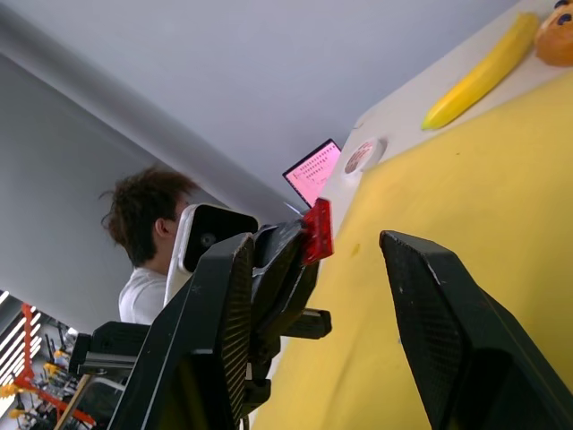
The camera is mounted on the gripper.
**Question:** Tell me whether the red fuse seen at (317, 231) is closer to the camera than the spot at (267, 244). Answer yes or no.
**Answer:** yes

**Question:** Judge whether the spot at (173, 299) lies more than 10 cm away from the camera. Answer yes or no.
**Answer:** no

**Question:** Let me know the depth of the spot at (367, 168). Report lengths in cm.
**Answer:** 64.8

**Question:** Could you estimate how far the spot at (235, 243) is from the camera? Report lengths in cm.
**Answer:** 9.5

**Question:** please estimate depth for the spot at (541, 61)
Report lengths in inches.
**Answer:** 16.6

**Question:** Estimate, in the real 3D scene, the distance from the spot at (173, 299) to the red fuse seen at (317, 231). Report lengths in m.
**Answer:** 0.047

